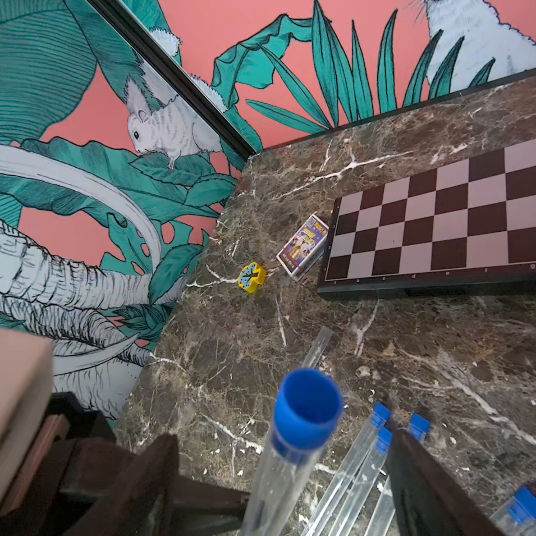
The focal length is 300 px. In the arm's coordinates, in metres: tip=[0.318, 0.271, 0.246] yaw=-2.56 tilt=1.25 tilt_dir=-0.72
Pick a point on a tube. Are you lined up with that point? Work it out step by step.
Tube: at (335, 492)
Where the gripper would land, going straight down: (464, 505)
Offset right in the picture ≈ -0.112 m
Offset up in the picture ≈ 0.013 m
Picture right, in the arm's axes = (cos(yaw), sin(yaw)) = (cos(-2.56), sin(-2.56)) = (-0.836, -0.549)
Picture up, in the arm's axes = (-sin(yaw), cos(yaw)) = (0.549, -0.836)
Move = offset right × picture right + offset up × picture up = -0.112 × (-0.836, -0.549) + 0.013 × (0.549, -0.836) = (0.101, 0.051) m
New position = tip + move = (0.318, 0.271) + (0.101, 0.051) = (0.419, 0.322) m
Length of the move = √(0.101² + 0.051²) = 0.113 m
Lined up (within 0.02 m)? 0.113 ≥ 0.02, so no
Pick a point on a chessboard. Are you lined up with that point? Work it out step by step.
Chessboard: at (521, 219)
Where the gripper would land, going straight down: (464, 505)
Offset right in the picture ≈ 0.122 m
Offset up in the picture ≈ 0.188 m
Picture right, in the arm's axes = (cos(yaw), sin(yaw)) = (cos(-2.56), sin(-2.56)) = (-0.836, -0.549)
Picture up, in the arm's axes = (-sin(yaw), cos(yaw)) = (0.549, -0.836)
Move = offset right × picture right + offset up × picture up = 0.122 × (-0.836, -0.549) + 0.188 × (0.549, -0.836) = (0.001, -0.224) m
New position = tip + move = (0.318, 0.271) + (0.001, -0.224) = (0.319, 0.047) m
Length of the move = √(0.001² + (-0.224)²) = 0.224 m
Lined up (within 0.02 m)? 0.224 ≥ 0.02, so no
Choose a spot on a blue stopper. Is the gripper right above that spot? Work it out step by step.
Blue stopper: at (380, 416)
Where the gripper would land, going straight down: (464, 505)
Offset right in the picture ≈ -0.050 m
Offset up in the picture ≈ 0.066 m
Picture right, in the arm's axes = (cos(yaw), sin(yaw)) = (cos(-2.56), sin(-2.56)) = (-0.836, -0.549)
Picture up, in the arm's axes = (-sin(yaw), cos(yaw)) = (0.549, -0.836)
Move = offset right × picture right + offset up × picture up = -0.050 × (-0.836, -0.549) + 0.066 × (0.549, -0.836) = (0.078, -0.028) m
New position = tip + move = (0.318, 0.271) + (0.078, -0.028) = (0.396, 0.243) m
Length of the move = √(0.078² + (-0.028)²) = 0.083 m
Lined up (within 0.02 m)? 0.083 ≥ 0.02, so no
